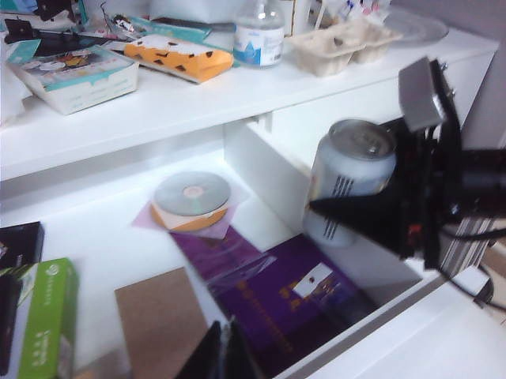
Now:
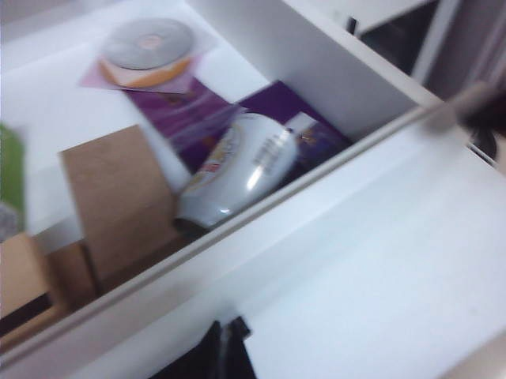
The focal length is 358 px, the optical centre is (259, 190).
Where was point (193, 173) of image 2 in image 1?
[228, 318]
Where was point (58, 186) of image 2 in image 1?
[106, 320]
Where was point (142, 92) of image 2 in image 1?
[186, 236]
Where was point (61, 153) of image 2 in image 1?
[116, 291]
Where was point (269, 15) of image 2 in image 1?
[298, 186]
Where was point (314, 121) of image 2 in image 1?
[332, 273]
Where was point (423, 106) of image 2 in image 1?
[427, 280]
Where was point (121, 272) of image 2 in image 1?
out of view
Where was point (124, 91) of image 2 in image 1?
[170, 234]
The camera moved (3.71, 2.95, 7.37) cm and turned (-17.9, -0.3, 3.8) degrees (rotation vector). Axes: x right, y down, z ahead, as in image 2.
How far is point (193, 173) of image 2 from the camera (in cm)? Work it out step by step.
Same point in image 1: (228, 318)
Lens distortion: small
Without the rotation = (228, 318) rotated by (17.9, 0.3, -3.8) degrees = (236, 203)
Parallax in x = 236 - 193 = 43 px
Pixels from centre = 236 - 259 = -23 px
Depth = (focal length · move right - pixels from centre · move ahead) / parallax = (358 · 3.71 - (-23) · 7.37) / 43 = (1328.18 - (-169.51)) / 43 = 1497.69 / 43 = 34.8 cm
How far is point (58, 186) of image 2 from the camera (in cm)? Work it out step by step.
Same point in image 1: (106, 320)
Lens distortion: small
Without the rotation = (106, 320) rotated by (17.9, 0.3, -3.8) degrees = (123, 212)
Parallax in x = 123 - 58 = 65 px
Pixels from centre = 123 - 259 = -136 px
Depth = (focal length · move right - pixels from centre · move ahead) / parallax = (358 · 3.71 - (-136) · 7.37) / 65 = (1328.18 - (-1002.32)) / 65 = 2330.5 / 65 = 35.9 cm
